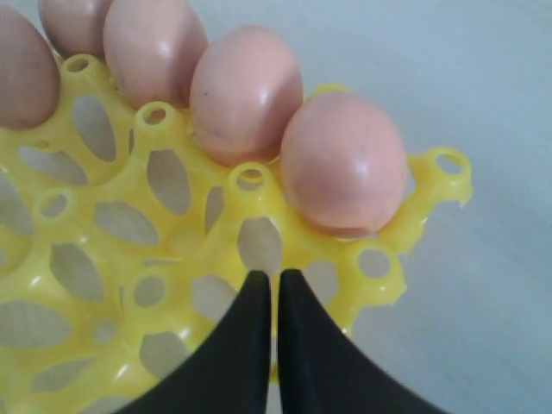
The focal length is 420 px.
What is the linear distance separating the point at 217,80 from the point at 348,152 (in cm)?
5.3

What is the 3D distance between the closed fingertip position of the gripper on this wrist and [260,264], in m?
0.07

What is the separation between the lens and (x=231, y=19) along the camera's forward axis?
27.0 centimetres

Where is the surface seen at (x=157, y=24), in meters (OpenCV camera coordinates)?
(-0.045, -0.063, 0.166)

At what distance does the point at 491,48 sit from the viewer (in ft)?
0.78

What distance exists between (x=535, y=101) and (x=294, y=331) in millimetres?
198

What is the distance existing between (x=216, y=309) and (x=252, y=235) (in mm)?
34

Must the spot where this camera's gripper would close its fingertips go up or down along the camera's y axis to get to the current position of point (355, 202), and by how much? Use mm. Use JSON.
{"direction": "up", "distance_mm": 28}

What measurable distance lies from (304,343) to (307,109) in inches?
3.28

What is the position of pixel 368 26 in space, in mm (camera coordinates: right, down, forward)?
(56, -97, 255)

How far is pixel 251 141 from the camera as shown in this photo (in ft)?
0.50

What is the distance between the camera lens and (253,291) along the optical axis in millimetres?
102

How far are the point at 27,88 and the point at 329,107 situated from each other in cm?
13.0

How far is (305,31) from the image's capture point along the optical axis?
259mm

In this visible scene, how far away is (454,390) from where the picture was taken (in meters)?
0.16

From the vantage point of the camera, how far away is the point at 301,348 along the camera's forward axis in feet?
0.26

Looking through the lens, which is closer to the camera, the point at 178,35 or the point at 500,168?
the point at 178,35

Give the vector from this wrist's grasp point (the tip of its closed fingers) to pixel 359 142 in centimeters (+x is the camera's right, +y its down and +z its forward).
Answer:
(2.7, -4.6, 1.2)

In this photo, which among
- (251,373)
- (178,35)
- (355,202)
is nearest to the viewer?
(251,373)

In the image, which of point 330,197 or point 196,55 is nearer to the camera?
point 330,197

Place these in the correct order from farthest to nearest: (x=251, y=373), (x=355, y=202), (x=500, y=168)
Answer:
1. (x=500, y=168)
2. (x=355, y=202)
3. (x=251, y=373)

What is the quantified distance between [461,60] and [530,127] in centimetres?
5.2

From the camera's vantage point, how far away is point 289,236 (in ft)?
0.48

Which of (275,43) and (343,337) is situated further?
(275,43)

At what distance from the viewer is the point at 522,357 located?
16.2 centimetres

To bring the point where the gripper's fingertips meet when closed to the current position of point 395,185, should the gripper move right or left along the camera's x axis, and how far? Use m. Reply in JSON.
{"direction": "right", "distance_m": 0.040}

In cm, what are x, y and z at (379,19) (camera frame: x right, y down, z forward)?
(6.3, -10.2, 25.7)
